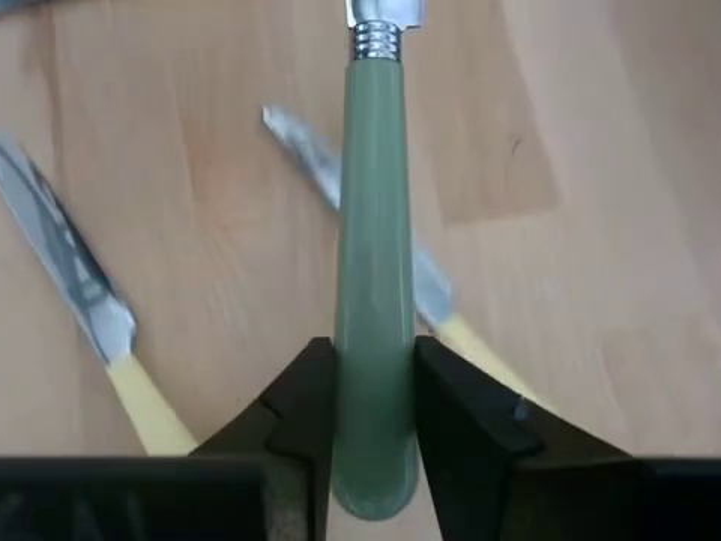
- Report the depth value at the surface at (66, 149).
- It's 17 cm away.
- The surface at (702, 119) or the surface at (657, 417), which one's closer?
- The nearer one is the surface at (657, 417).
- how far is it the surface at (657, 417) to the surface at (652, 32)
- Somewhere around 16 cm.
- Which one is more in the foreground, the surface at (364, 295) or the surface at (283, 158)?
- That's the surface at (364, 295).
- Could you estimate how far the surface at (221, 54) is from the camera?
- Around 19 cm.
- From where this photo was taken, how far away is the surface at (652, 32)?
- Depth: 21 cm.
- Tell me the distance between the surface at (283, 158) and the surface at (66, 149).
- Somewhere around 8 cm.
